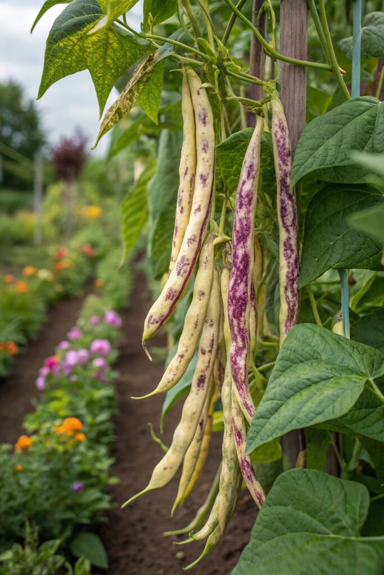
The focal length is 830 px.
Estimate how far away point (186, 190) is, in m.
0.454
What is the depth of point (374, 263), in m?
0.436
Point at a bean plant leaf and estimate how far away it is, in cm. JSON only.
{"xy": [132, 90], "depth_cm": 44.5}
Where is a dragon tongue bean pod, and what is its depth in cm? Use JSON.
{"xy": [244, 270], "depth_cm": 43.6}
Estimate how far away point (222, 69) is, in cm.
45.4
